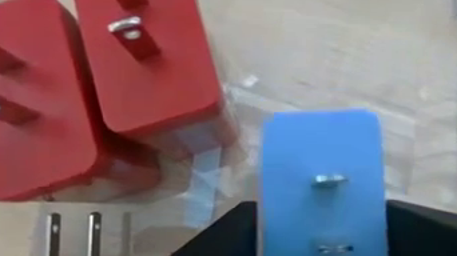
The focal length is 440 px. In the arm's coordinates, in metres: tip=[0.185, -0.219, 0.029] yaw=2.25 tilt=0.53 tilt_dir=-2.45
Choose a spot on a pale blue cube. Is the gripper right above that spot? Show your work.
Pale blue cube: at (321, 215)
Where the gripper would land: (326, 223)
Offset right in the picture: about -0.002 m
Offset up in the picture: about 0.002 m
Picture right, in the arm's axes = (cos(yaw), sin(yaw)) = (cos(2.25), sin(2.25)) = (-0.628, 0.778)
Picture up, in the arm's axes = (-sin(yaw), cos(yaw)) = (-0.778, -0.628)
Move = offset right * picture right + offset up * picture up = -0.002 * (-0.628, 0.778) + 0.002 * (-0.778, -0.628) = (0.000, -0.003) m
Goal = tip + move = (0.185, -0.219) + (0.000, -0.003) = (0.185, -0.222) m
Distance to move = sqrt(0.000^2 + (-0.003)^2) = 0.003 m
Lined up (within 0.02 m)? 0.003 < 0.02, so yes
